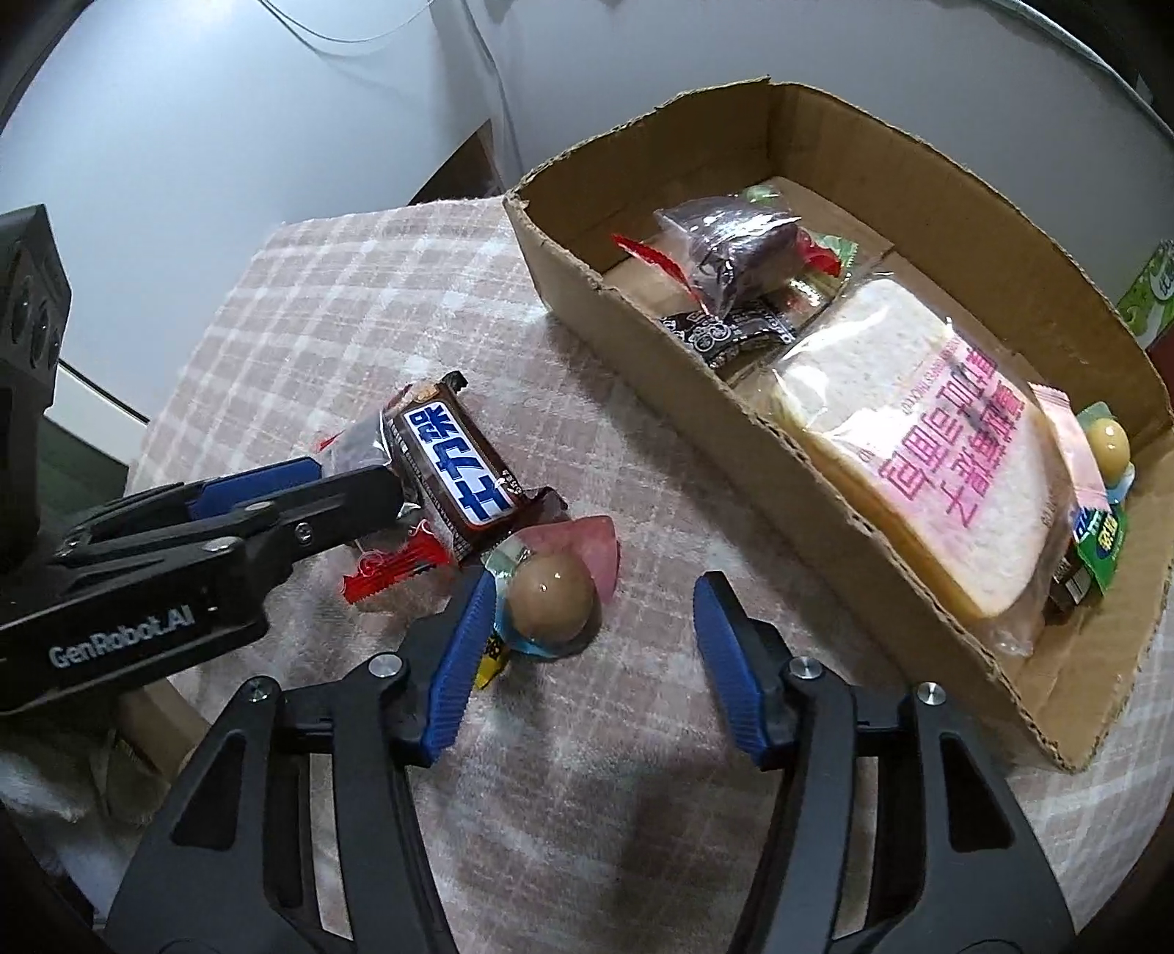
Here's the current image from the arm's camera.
Q1. the brown egg-shaped sweet at [552, 591] how wide
[A] 14.3 centimetres [B] 8.1 centimetres [C] 4.6 centimetres [D] 2.6 centimetres
A1. D

Q2. The brown egg-shaped sweet at [552, 591] is how far from the cardboard box at [805, 127]?
[A] 81.3 centimetres [B] 44.1 centimetres [C] 23.9 centimetres [D] 150.0 centimetres
A2. C

